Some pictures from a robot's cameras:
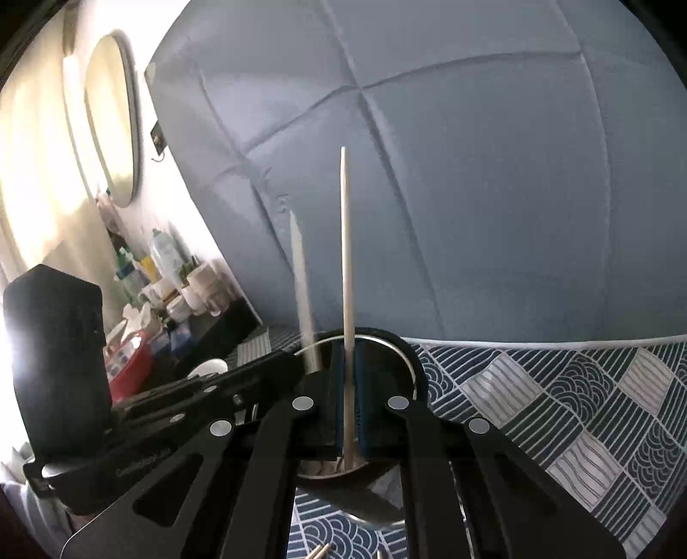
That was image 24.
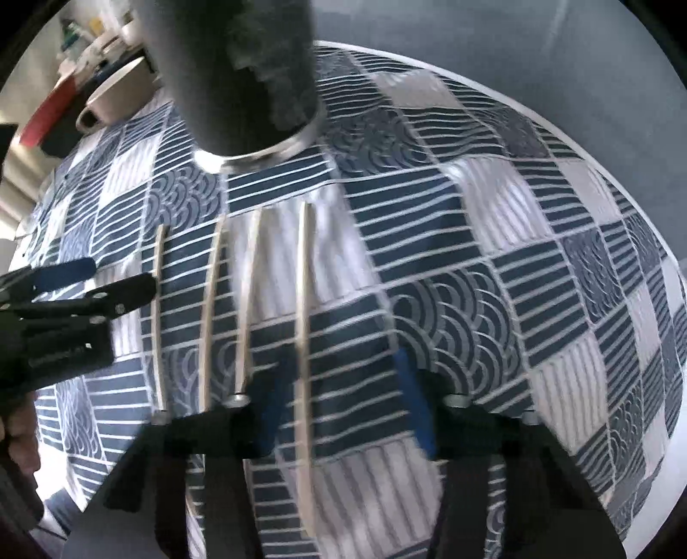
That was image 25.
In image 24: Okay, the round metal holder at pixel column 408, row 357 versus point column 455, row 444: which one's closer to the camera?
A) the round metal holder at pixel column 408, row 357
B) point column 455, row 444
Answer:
B
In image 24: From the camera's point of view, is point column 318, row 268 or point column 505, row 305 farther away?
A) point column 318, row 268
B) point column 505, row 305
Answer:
A
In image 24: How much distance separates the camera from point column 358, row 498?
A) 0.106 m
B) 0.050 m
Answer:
A
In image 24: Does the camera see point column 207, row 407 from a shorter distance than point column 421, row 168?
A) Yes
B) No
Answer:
A
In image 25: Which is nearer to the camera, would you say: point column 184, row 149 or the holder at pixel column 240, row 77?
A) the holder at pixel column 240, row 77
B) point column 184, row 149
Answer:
A
